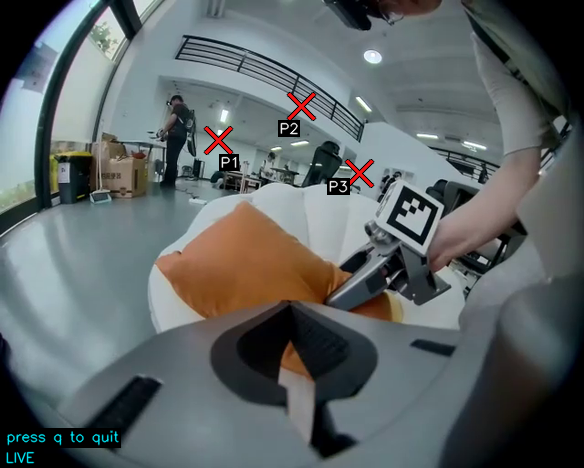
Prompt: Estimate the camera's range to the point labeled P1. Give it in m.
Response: Roughly 5.53 m from the viewpoint.

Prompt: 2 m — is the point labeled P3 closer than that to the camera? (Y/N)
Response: N

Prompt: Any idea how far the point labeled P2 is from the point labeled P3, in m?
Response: It comes to 2.78 m.

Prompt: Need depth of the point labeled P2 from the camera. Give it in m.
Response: About 3.07 m from the camera.

